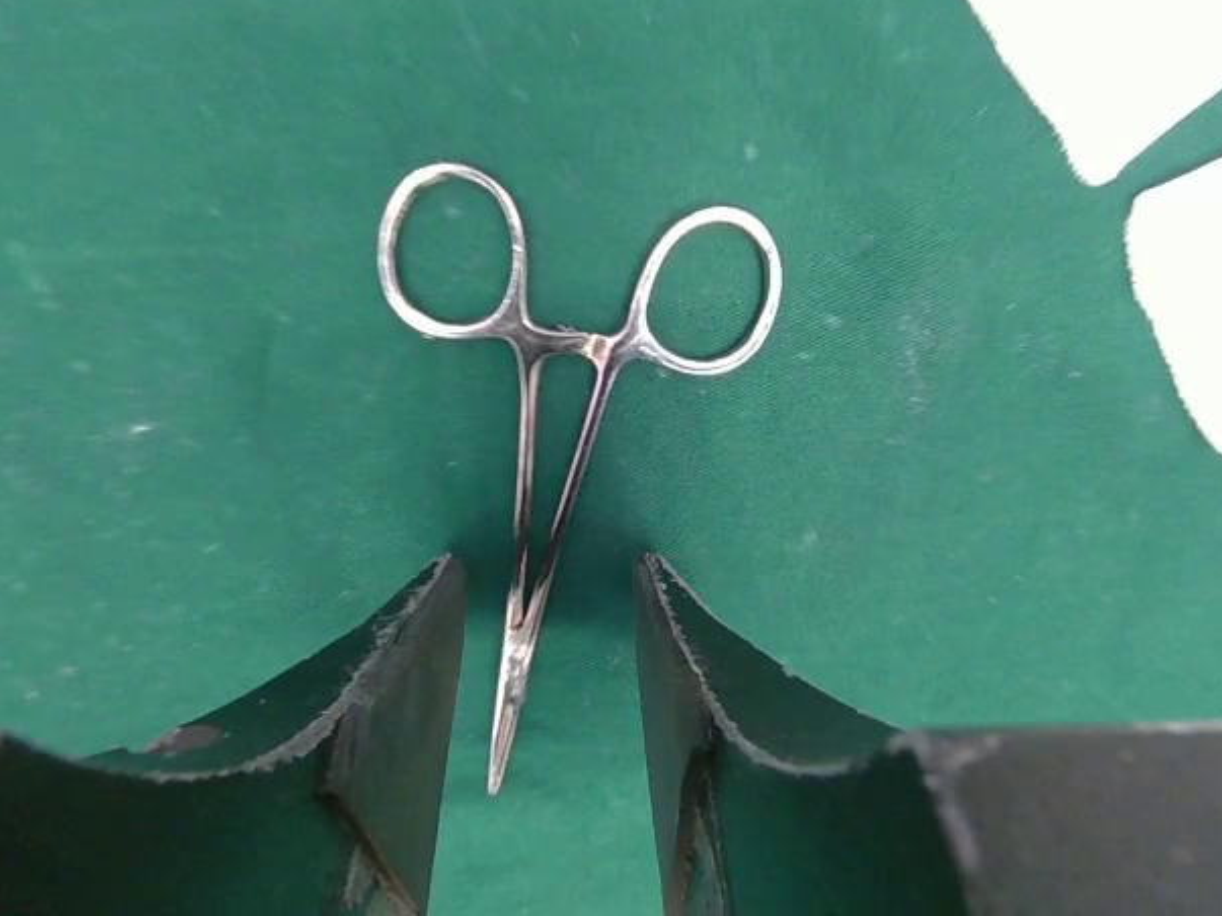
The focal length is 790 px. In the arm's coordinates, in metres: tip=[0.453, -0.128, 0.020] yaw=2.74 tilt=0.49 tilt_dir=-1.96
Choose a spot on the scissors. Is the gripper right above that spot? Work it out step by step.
Scissors: pixel (533, 343)
Going straight down, the gripper lands at: (551, 560)
Offset right in the picture ≈ -0.003 m
Offset up in the picture ≈ 0.042 m
Picture right, in the arm's axes = (cos(yaw), sin(yaw)) = (cos(2.74), sin(2.74)) = (-0.920, 0.391)
Picture up, in the arm's axes = (-sin(yaw), cos(yaw)) = (-0.391, -0.920)
Move = offset right * picture right + offset up * picture up = -0.003 * (-0.920, 0.391) + 0.042 * (-0.391, -0.920) = (-0.014, -0.040) m
New position = tip + move = (0.453, -0.128) + (-0.014, -0.040) = (0.439, -0.168) m
Length of the move = sqrt((-0.014)^2 + (-0.040)^2) = 0.042 m
Lined up (within 0.02 m)? 0.042 >= 0.02, so no
